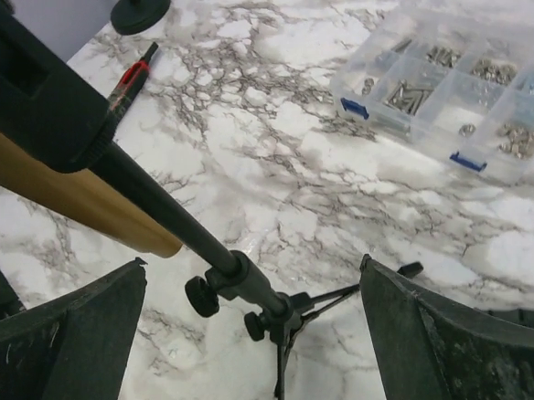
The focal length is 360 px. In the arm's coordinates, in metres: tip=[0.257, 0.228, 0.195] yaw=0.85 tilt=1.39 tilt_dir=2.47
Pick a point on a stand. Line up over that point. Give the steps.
Stand: pixel (232, 278)
Where the gripper would land: (317, 345)
Offset right in the picture ≈ -0.017 m
Offset up in the picture ≈ 0.005 m
Picture right, in the arm's axes = (cos(yaw), sin(yaw)) = (cos(0.85), sin(0.85)) = (0.660, 0.751)
Picture up, in the arm's axes = (-sin(yaw), cos(yaw)) = (-0.751, 0.660)
Move = offset right × picture right + offset up × picture up = -0.017 × (0.660, 0.751) + 0.005 × (-0.751, 0.660) = (-0.015, -0.009) m
New position = tip + move = (0.257, 0.228) + (-0.015, -0.009) = (0.242, 0.219) m
Length of the move = √((-0.015)² + (-0.009)²) = 0.017 m
Lined up before the move (within 0.02 m)? 0.017 < 0.02, so yes
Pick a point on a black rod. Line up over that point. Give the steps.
Black rod: pixel (114, 168)
Where the gripper would land: (317, 345)
Offset right in the picture ≈ -0.015 m
Offset up in the picture ≈ 0.002 m
Picture right, in the arm's axes = (cos(yaw), sin(yaw)) = (cos(0.85), sin(0.85)) = (0.660, 0.751)
Picture up, in the arm's axes = (-sin(yaw), cos(yaw)) = (-0.751, 0.660)
Move = offset right × picture right + offset up × picture up = -0.015 × (0.660, 0.751) + 0.002 × (-0.751, 0.660) = (-0.011, -0.010) m
New position = tip + move = (0.257, 0.228) + (-0.011, -0.010) = (0.246, 0.218) m
Length of the move = √((-0.011)² + (-0.010)²) = 0.015 m
Lined up before the move (within 0.02 m)? 0.015 < 0.02, so yes
